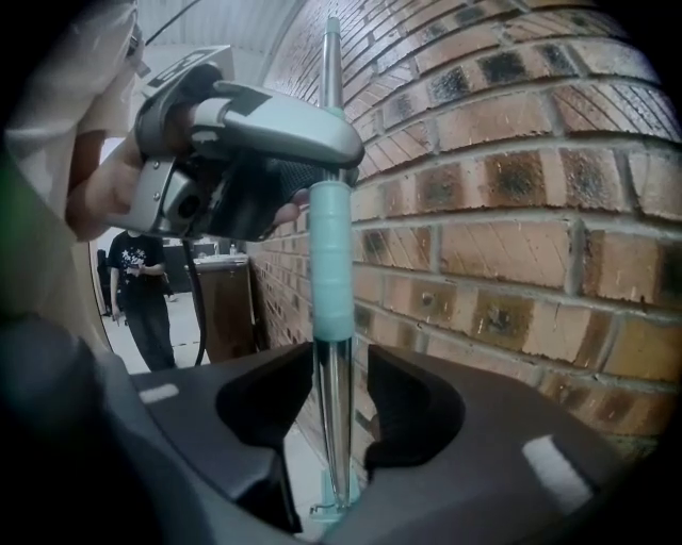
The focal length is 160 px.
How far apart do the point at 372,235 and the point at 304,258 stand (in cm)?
24.8

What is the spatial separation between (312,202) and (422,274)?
133 millimetres

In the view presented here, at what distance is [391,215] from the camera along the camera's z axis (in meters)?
0.191

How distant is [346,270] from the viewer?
107 millimetres

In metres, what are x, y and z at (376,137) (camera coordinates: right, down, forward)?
(0.050, -0.185, 0.191)

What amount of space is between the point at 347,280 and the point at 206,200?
14.4 centimetres

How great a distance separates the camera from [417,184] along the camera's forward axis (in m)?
0.157

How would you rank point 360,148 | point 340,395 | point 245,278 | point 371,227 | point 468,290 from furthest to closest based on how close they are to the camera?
point 245,278 > point 371,227 > point 468,290 > point 360,148 > point 340,395

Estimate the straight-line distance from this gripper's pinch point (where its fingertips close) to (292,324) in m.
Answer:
0.513

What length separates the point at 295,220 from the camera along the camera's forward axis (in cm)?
45.7

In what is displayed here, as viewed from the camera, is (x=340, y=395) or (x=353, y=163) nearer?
(x=340, y=395)

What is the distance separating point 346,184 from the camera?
106 millimetres

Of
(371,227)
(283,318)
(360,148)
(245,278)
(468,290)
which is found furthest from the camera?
(245,278)

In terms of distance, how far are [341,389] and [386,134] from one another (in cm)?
27.3

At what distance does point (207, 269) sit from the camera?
2.752 ft

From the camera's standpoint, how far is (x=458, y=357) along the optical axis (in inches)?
5.14

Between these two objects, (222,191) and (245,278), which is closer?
(222,191)

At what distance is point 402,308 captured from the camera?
18.8 cm

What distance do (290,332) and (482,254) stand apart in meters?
0.652

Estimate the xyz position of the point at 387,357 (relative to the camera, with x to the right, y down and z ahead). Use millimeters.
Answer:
(19, 38, 61)

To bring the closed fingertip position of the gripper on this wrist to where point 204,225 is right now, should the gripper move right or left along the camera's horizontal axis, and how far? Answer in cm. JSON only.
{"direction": "left", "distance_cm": 12.0}

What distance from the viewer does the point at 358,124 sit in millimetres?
215

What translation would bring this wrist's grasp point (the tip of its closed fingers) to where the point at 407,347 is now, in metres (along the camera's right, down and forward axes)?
(0.091, 0.050, 0.077)

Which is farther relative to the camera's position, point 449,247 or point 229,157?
point 449,247

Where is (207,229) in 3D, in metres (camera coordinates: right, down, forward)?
(-0.124, -0.034, 0.121)

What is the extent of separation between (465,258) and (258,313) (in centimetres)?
165.4

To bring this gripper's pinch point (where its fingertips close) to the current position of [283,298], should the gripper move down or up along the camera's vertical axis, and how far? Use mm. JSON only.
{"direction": "down", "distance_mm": 77}
